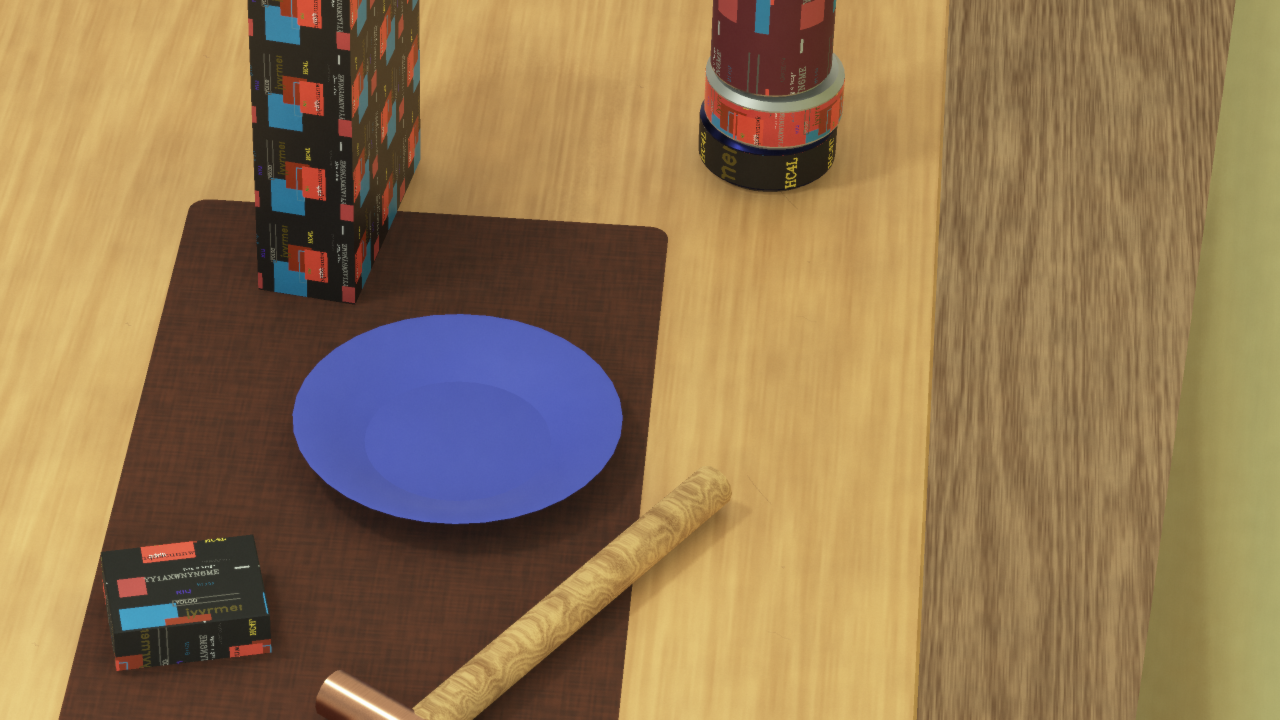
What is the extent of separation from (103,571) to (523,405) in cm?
28.2

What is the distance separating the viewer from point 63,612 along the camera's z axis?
2246 mm

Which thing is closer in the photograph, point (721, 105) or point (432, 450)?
point (432, 450)

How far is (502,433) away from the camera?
2366mm

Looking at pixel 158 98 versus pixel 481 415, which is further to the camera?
pixel 158 98

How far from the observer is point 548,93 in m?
2.636

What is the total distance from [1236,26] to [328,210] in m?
0.668

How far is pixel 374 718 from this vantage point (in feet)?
7.066

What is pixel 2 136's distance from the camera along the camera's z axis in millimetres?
2584

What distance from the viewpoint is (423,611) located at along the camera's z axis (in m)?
2.253

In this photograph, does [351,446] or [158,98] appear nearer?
[351,446]

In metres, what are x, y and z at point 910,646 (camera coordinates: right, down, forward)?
(0.145, 0.154, 2.243)

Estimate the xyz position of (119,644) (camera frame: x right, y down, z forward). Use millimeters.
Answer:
(-274, 150, 2198)

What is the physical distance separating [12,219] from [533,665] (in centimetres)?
51.1

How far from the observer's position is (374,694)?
2.163 metres

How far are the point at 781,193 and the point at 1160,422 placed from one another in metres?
1.402

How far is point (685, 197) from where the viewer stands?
2.554 meters
